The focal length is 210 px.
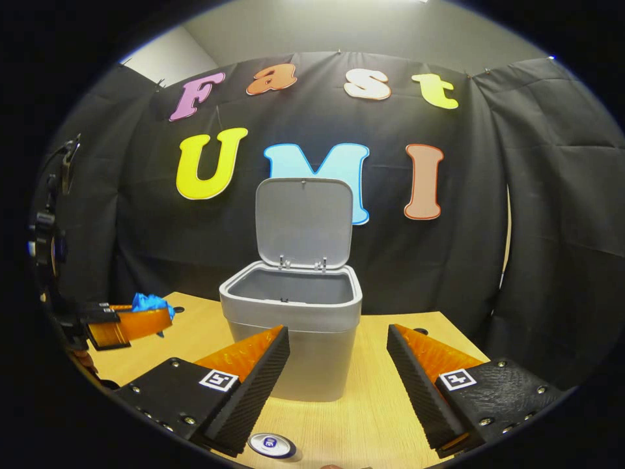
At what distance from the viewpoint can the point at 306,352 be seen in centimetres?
22.8

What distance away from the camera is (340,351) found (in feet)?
0.751

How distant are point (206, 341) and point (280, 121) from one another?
80.0 cm

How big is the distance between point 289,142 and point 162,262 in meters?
0.736

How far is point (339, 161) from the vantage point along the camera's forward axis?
604 millimetres

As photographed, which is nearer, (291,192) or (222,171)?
(291,192)

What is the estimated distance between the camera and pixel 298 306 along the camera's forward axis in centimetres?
21.6

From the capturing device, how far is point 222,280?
0.704 m

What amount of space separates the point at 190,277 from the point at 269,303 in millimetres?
672

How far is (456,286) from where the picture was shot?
0.630 meters

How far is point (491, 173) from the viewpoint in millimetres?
530

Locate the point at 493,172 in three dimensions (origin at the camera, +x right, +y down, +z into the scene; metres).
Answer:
(0.665, -0.276, 0.521)

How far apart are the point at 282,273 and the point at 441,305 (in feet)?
2.109

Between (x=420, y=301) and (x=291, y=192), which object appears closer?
(x=291, y=192)

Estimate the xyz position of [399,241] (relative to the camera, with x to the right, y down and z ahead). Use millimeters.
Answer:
(287, 27, 645)

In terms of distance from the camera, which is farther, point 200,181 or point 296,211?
point 200,181

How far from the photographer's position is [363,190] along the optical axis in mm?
620

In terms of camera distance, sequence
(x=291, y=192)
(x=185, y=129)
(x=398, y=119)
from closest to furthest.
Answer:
(x=291, y=192) → (x=398, y=119) → (x=185, y=129)

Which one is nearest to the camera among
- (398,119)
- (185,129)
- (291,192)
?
(291,192)

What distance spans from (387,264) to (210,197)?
0.664 m

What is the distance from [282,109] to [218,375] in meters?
0.803

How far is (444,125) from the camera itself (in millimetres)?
564

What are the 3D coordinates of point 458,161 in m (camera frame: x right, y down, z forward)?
(0.524, -0.314, 0.580)
